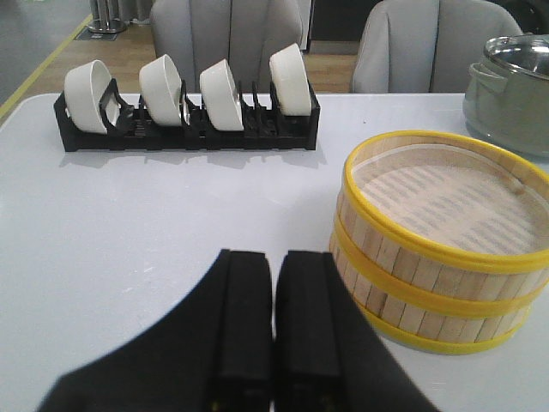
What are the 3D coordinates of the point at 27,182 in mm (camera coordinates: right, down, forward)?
(-347, -6, 595)

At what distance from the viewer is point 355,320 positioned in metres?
0.085

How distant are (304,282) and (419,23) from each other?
1087 mm

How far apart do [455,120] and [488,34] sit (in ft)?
1.200

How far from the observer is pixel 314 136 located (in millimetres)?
702

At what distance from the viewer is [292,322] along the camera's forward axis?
0.083 metres

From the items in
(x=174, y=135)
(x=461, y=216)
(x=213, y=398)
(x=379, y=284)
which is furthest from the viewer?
(x=174, y=135)

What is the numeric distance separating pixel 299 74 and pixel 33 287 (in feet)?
1.482

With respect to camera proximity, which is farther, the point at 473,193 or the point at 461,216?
the point at 473,193

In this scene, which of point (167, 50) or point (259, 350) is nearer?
point (259, 350)

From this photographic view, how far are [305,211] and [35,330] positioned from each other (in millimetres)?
337

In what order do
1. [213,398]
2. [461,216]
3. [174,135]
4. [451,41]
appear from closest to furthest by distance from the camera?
[213,398]
[461,216]
[174,135]
[451,41]

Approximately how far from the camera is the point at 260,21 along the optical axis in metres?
1.406

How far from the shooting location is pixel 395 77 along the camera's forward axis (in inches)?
41.68

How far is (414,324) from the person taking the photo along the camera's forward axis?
1.312ft

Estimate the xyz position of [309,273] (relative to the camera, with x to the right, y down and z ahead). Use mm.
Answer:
(8, 21, 101)

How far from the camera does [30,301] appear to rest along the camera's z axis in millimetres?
432

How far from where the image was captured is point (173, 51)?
140.7 cm

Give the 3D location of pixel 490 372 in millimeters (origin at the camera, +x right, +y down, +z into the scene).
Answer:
(202, 174, 397)

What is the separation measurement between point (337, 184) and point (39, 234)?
15.86 inches

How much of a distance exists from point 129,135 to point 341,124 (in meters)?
0.377

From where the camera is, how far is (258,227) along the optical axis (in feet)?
1.790

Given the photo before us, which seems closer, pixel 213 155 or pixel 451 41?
pixel 213 155
